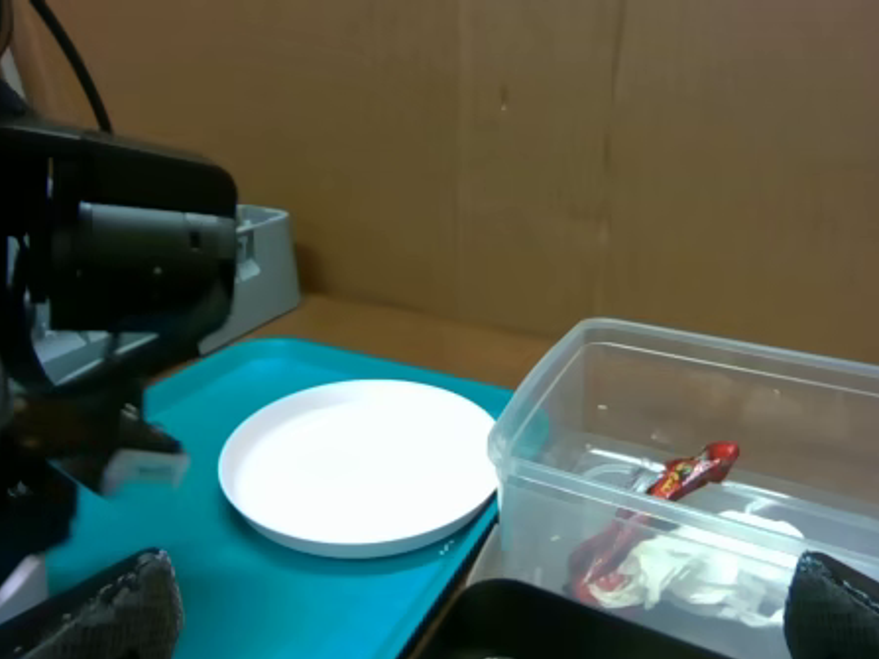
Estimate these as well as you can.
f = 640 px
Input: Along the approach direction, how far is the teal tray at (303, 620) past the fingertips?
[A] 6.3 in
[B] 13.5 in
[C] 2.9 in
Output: A
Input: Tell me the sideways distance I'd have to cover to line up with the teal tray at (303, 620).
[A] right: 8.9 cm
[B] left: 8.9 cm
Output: B
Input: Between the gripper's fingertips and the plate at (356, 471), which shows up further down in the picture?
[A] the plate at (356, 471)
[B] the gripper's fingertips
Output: B
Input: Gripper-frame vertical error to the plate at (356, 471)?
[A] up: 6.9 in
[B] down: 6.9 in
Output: B
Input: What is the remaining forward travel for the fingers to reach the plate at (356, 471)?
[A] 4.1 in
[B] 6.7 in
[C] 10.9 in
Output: C
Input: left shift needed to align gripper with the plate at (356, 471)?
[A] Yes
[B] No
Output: A
